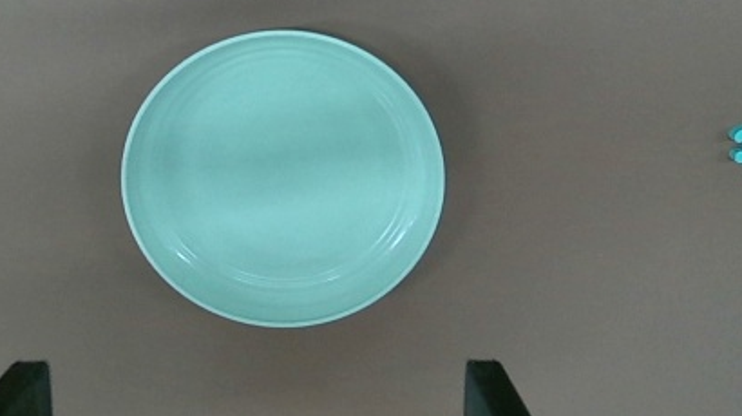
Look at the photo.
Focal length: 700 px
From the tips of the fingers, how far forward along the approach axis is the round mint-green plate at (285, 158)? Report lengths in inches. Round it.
11 inches
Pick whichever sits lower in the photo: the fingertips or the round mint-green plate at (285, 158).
the fingertips
